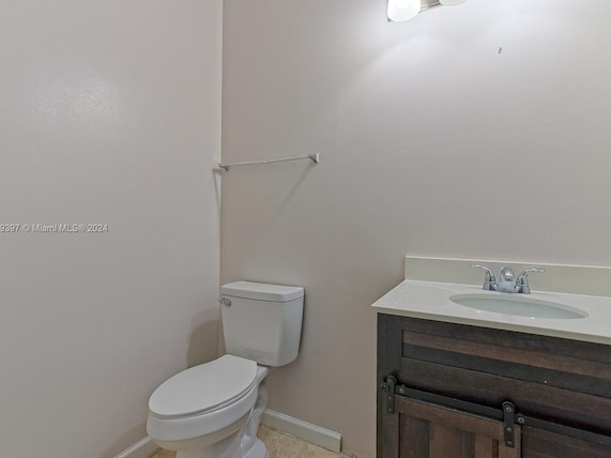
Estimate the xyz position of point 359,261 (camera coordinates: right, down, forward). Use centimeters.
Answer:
(26, 15, 142)

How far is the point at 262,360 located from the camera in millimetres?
1487

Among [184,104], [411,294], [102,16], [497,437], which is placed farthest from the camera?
[184,104]

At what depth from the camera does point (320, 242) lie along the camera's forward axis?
153cm

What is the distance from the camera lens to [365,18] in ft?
4.63

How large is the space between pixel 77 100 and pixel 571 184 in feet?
6.22

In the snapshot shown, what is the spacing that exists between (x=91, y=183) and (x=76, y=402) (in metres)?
0.88

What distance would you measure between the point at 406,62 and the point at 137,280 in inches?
62.2

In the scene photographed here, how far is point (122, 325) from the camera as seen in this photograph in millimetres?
1389

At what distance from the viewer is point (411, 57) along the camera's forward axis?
4.29 ft

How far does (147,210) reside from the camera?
4.87ft

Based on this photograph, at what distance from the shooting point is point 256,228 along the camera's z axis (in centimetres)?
174

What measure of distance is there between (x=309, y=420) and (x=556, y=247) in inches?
53.7

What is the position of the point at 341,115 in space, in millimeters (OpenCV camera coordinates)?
(181, -559, 1474)

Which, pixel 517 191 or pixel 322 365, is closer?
pixel 517 191

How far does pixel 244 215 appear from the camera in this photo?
70.1 inches

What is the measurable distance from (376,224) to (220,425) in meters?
1.00

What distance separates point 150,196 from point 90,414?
0.96 metres

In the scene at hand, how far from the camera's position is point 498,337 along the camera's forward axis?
0.75 m

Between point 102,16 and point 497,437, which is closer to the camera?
point 497,437

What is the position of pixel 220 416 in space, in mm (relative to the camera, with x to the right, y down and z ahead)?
(-303, 679, 1102)

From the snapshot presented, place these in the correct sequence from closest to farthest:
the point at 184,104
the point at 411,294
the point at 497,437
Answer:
the point at 497,437 < the point at 411,294 < the point at 184,104
